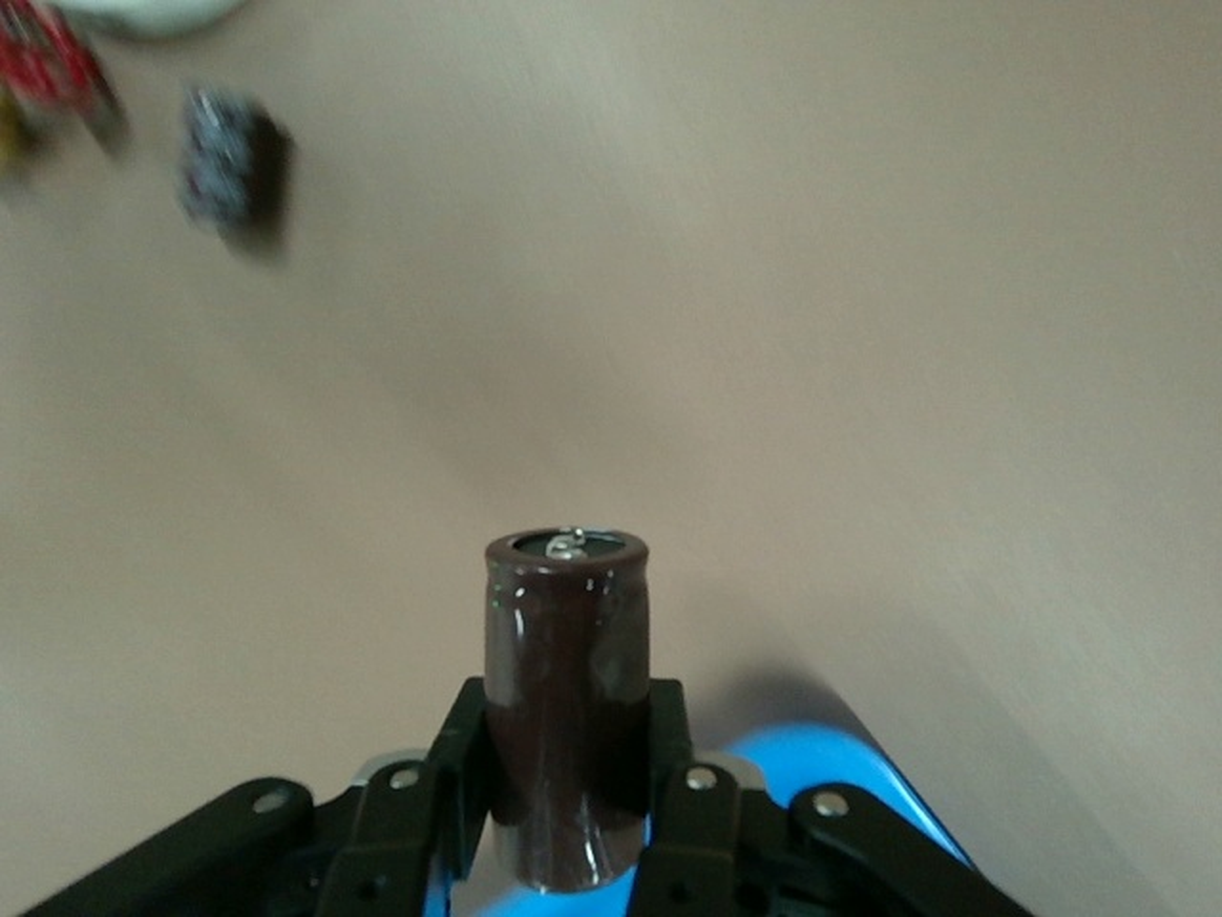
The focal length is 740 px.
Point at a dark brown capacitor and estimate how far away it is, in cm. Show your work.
Pixel: (564, 700)
Endpoints: (485, 709), (648, 709)
Span in the image = 648 - 485 = 163 px
True span: about 2.9 cm
Depth = focal length * true span / span in the image = 740 * 2.9 / 163 = 13.2 cm
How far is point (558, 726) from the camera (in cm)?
12.5
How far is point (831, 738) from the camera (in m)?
0.253
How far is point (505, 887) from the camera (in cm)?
31.8
